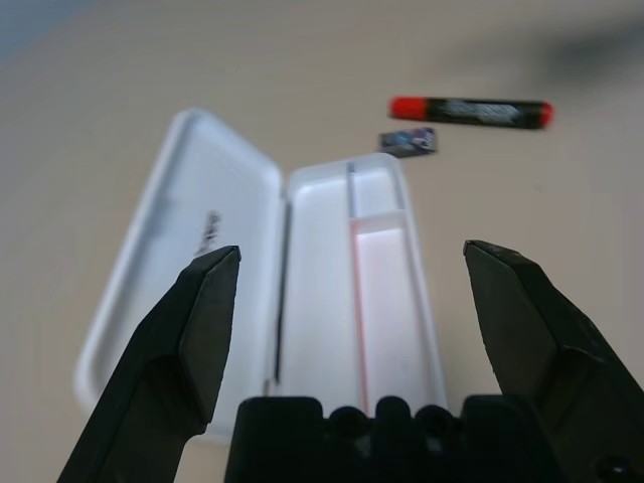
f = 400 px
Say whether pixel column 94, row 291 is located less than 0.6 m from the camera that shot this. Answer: Yes
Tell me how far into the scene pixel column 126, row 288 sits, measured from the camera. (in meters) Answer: 0.154 m
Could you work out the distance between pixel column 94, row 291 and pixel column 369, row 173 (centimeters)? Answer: 21.7 cm
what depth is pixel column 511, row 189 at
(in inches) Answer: 10.4 in
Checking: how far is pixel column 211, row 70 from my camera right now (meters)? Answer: 0.466 m
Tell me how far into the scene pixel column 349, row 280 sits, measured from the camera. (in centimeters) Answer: 24.6 cm
